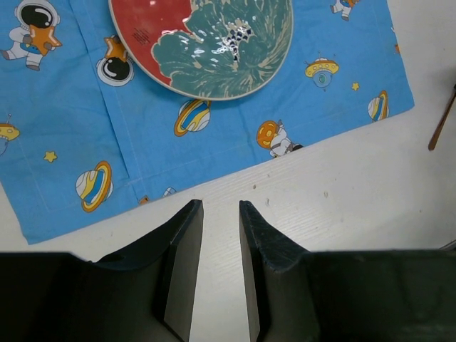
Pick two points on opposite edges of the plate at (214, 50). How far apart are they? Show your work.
Physical span ≈ 19.1 cm
Opposite edges: (127, 50), (288, 50)
Span in pixels = 288 - 127 = 161 px
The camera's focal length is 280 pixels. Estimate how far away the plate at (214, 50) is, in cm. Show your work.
Depth = focal length * physical span / span in pixels = 280 * 19.1 / 161 = 33.2 cm
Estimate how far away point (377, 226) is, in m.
0.42
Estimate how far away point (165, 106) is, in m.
0.33
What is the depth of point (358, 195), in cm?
40.8
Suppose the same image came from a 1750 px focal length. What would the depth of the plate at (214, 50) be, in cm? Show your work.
Depth = focal length * physical span / span in pixels = 1750 * 19.1 / 161 = 207.6 cm
